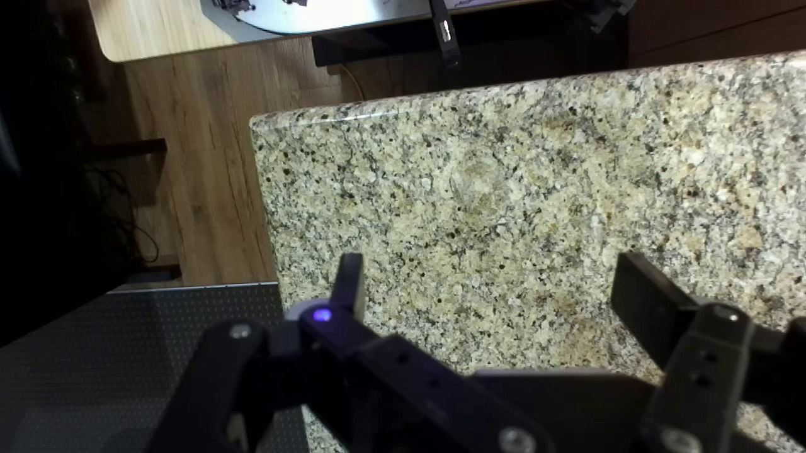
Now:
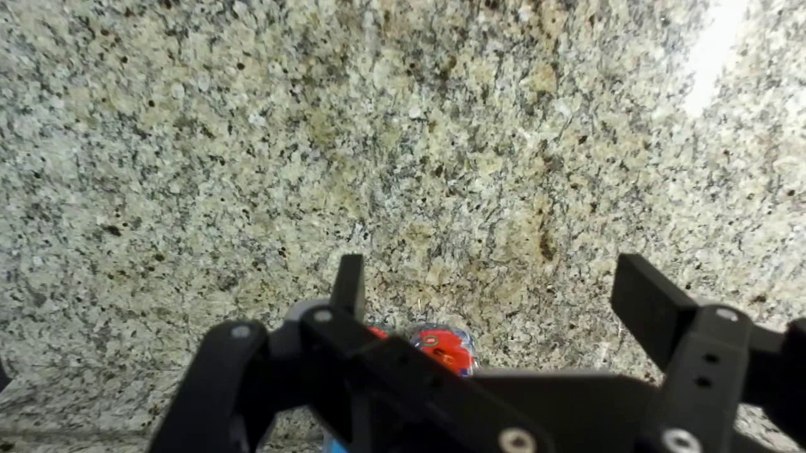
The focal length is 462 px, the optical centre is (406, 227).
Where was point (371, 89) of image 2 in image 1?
[601, 267]
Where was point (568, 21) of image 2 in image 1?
[763, 194]
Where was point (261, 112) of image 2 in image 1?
[517, 295]
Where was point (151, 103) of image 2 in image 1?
[439, 300]
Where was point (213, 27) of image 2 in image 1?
[482, 244]
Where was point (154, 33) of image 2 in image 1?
[443, 254]
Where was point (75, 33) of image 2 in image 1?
[392, 263]
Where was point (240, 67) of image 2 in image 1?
[502, 267]
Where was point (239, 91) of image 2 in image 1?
[501, 283]
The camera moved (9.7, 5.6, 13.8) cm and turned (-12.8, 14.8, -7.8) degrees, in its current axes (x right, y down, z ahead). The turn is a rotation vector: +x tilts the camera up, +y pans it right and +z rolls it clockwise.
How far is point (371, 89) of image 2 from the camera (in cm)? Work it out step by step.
Same point in image 1: (601, 267)
Lens distortion: small
Corrected for the turn = (601, 267) rotated by (12.8, -14.8, 7.8) degrees = (472, 180)
Disparity in x = 472 − 371 = 101 px
Pixels from centre = 472 − 406 = 66 px
Depth = (focal length × move right − pixels from centre × move ahead) ÷ disparity = (462 × 9.7 − 66 × 13.8) ÷ 101 = (4481.4 − 910.8) ÷ 101 = 3570.6 ÷ 101 = 35.4 cm
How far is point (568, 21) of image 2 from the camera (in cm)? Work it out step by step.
Same point in image 1: (763, 194)
Lens distortion: small
Corrected for the turn = (763, 194) rotated by (12.8, -14.8, 7.8) degrees = (615, 136)
Disparity in y = 136 − 21 = 115 px
Pixels from centre = 136 − 227 = -91 px
Depth = (focal length × move down − pixels from centre × move ahead) ÷ disparity = (462 × 5.6 − (-91) × 13.8) ÷ 115 = (2587.2 − (-1255.8)) ÷ 115 = 3843 ÷ 115 = 33.4 cm
